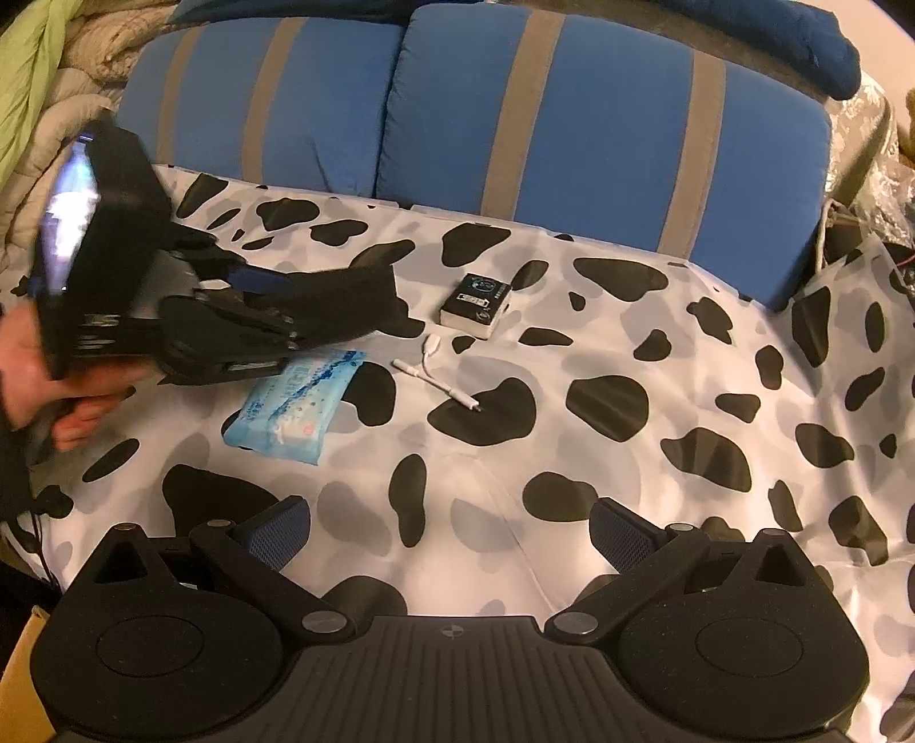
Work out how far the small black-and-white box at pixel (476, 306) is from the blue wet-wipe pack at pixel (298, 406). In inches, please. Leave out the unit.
7
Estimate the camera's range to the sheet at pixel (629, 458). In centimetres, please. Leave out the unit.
30
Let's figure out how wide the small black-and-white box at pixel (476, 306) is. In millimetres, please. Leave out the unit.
53
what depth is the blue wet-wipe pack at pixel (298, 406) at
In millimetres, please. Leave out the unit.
300
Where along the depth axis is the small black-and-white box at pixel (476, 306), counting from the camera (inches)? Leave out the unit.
15
